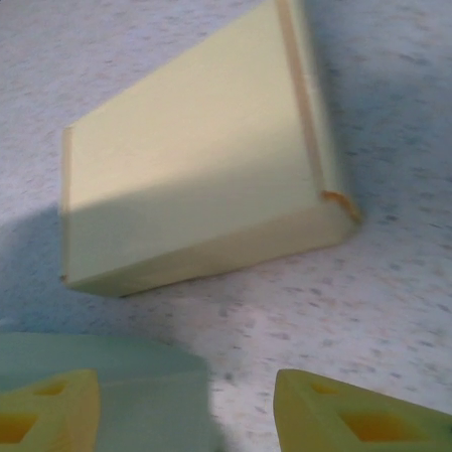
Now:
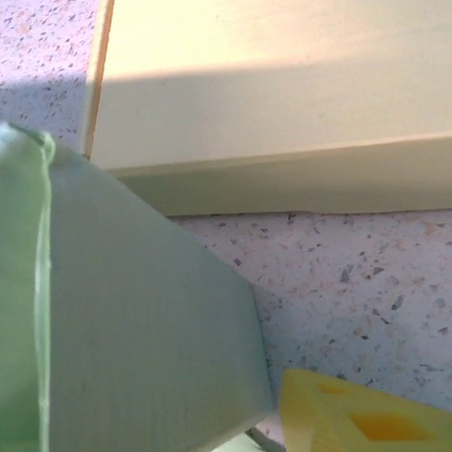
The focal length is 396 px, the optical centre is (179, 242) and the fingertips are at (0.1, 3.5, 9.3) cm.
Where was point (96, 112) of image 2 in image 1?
[68, 241]
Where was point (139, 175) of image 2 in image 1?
[95, 280]
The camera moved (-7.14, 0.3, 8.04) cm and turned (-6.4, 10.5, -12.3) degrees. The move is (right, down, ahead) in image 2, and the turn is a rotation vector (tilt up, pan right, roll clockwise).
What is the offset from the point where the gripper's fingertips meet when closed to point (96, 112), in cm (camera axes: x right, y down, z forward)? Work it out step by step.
In image 1: (68, 241)
Lens distortion: small
Corrected for the turn = (68, 241) rotated by (6.4, -10.5, 12.3) degrees = (-9, 161)
Shift in x = -9 − 96 = -105 px
Pixels from centre = -9 − 179 = -188 px
Depth = (focal length × move right − pixels from centre × move ahead) ÷ shift = (396 × (-7.14) − (-188) × 8.04) ÷ (-105) = (-2827.44 − (-1511.52)) ÷ (-105) = -1315.92 ÷ (-105) = 12.5 cm
Right of the camera = (x − centre x) × depth ÷ focal length = (96 − 179) × 12.5 ÷ 396 = -2.6 cm
Down from the camera = (y − centre y) × depth ÷ focal length = (112 − 242) × 12.5 ÷ 396 = -4.1 cm
From the fingertips = (right, down, depth) − fingertips = (-2.6, -4.1, 12.5) − (0.1, 3.5, 9.3) = (-2.7, -7.6, 3.2) cm
Between the fingers? no
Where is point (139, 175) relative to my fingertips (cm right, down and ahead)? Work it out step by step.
In image 1: (95, 280)
Lens distortion: small
Corrected for the turn = (95, 280) rotated by (6.4, -10.5, 12.3) degrees = (14, 209)
Shift in x = 14 − 139 = -125 px
Pixels from centre = 14 − 179 = -165 px
Depth = (focal length × move right − pixels from centre × move ahead) ÷ shift = (396 × (-7.14) − (-165) × 8.04) ÷ (-125) = (-2827.44 − (-1326.6)) ÷ (-125) = -1500.84 ÷ (-125) = 12.0 cm
Right of the camera = (x − centre x) × depth ÷ focal length = (139 − 179) × 12.0 ÷ 396 = -1.2 cm
Down from the camera = (y − centre y) × depth ÷ focal length = (175 − 242) × 12.0 ÷ 396 = -2.0 cm
From the fingertips = (right, down, depth) − fingertips = (-1.2, -2.0, 12.0) − (0.1, 3.5, 9.3) = (-1.3, -5.5, 2.7) cm
Between the fingers? no
